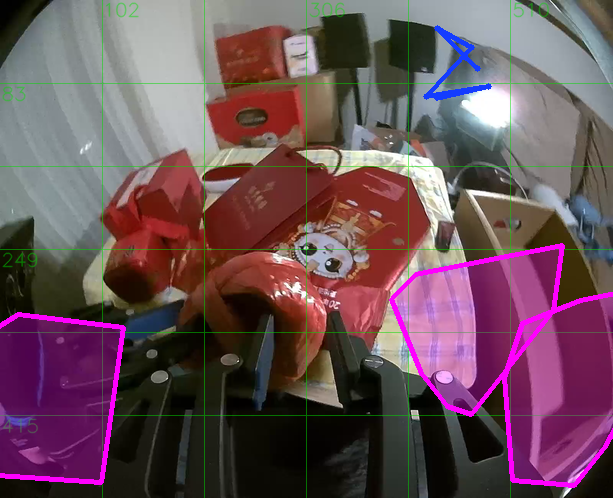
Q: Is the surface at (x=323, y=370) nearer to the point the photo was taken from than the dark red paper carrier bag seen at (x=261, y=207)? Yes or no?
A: yes
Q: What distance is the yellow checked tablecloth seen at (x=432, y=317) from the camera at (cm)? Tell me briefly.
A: Approximately 19.5cm.
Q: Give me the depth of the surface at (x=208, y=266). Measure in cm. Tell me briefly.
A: The camera is 25.3cm from the surface at (x=208, y=266).
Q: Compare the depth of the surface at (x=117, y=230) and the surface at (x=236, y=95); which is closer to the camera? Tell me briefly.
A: The nearer one is the surface at (x=117, y=230).
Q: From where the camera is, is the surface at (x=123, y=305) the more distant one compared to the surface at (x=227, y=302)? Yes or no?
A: yes
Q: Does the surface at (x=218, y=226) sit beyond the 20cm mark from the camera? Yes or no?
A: yes
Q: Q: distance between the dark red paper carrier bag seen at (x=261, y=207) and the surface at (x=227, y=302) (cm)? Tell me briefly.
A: I get 17.7cm.
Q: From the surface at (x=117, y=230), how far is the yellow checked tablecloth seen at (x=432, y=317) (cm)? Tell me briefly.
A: roughly 39.7cm
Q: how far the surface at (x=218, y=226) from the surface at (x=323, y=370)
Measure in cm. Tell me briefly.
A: Approximately 23.4cm.
